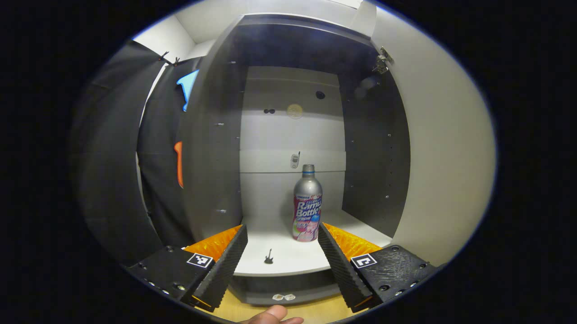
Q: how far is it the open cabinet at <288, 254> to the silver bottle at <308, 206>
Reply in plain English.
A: Between the open cabinet at <288, 254> and the silver bottle at <308, 206>, the distance is 11.2 cm.
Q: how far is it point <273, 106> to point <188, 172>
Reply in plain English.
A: Between point <273, 106> and point <188, 172>, the distance is 36.2 cm.
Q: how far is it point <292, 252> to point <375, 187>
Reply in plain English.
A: Between point <292, 252> and point <375, 187>, the distance is 25.4 cm.
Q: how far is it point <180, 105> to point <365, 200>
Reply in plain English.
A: Between point <180, 105> and point <365, 200>, the distance is 89.8 cm.
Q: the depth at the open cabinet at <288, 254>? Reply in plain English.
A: In this image, the depth of the open cabinet at <288, 254> is roughly 22.0 cm.
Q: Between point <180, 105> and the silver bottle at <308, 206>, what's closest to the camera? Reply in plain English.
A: Checking point <180, 105> against the silver bottle at <308, 206>, the one with less depth is the silver bottle at <308, 206>.
